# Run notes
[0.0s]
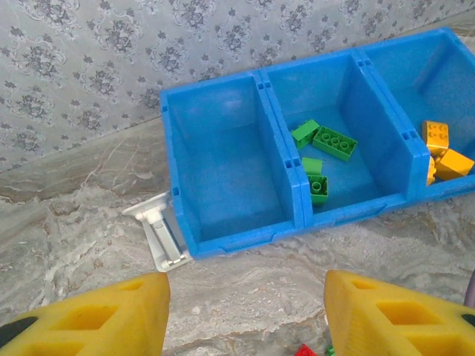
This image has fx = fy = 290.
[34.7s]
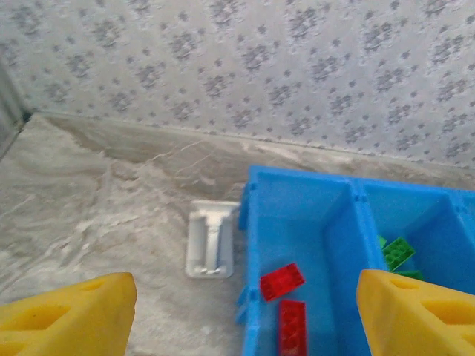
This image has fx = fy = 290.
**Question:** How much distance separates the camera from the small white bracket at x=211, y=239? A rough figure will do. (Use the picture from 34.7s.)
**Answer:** Roughly 385 mm

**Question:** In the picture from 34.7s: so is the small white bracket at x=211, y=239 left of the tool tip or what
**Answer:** Yes

